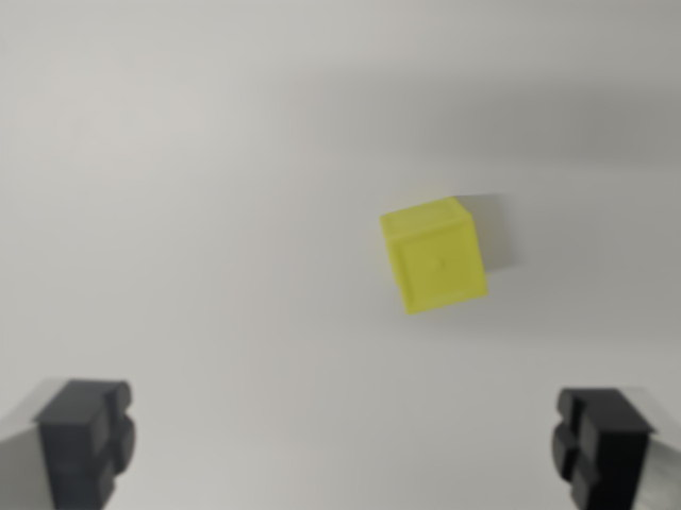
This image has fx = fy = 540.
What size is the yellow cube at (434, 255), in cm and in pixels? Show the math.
Actual size ≈ 7.2 cm
Edges: (422, 204), (447, 304)
Size in pixels = √((447 − 422)² + (304 − 204)²) = 103 px
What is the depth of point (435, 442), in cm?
43.7
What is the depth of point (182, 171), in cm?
37.1
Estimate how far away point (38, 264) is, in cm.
38.9
